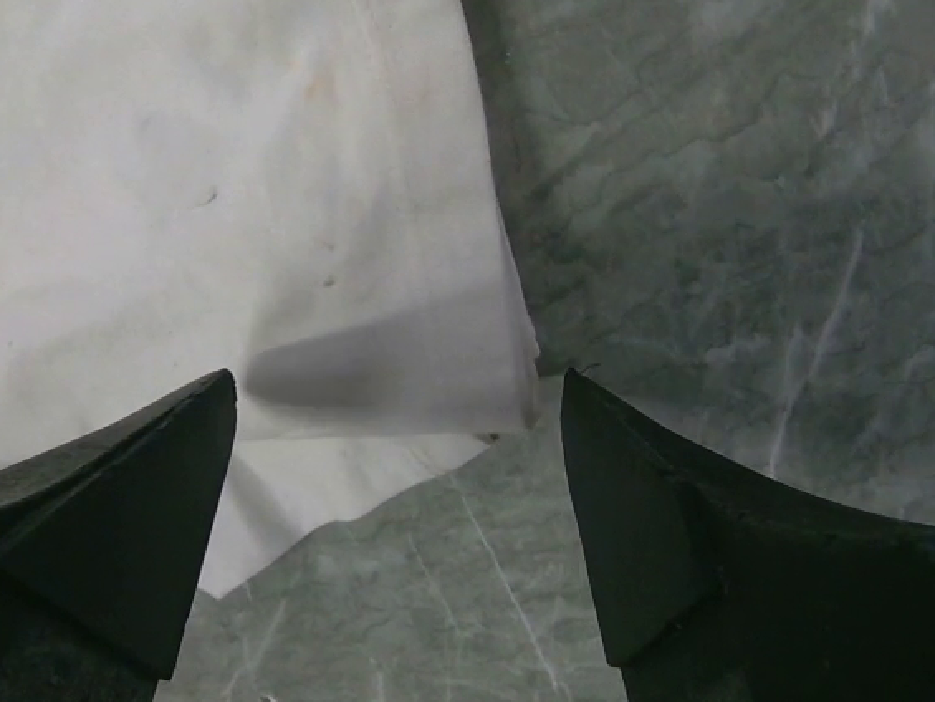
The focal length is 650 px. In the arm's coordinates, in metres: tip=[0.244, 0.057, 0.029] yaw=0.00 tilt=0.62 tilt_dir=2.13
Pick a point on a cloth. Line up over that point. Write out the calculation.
Cloth: at (182, 143)
Spot straight below the gripper: (395, 391)
Gap right in the picture ≈ -0.051 m
Gap up in the picture ≈ 0.054 m
Picture right, in the arm's axes = (cos(yaw), sin(yaw)) = (cos(0.00), sin(0.00)) = (1.000, 0.000)
Picture up, in the arm's axes = (-sin(yaw), cos(yaw)) = (0.000, 1.000)
Move = gap right × picture right + gap up × picture up = -0.051 × (1.000, 0.000) + 0.054 × (0.000, 1.000) = (-0.051, 0.054) m
New position = tip + move = (0.244, 0.057) + (-0.051, 0.054) = (0.193, 0.111) m
Distance to move = √((-0.051)² + 0.054²) = 0.074 m
Lined up before the move (within 0.02 m)? 0.074 ≥ 0.02, so no
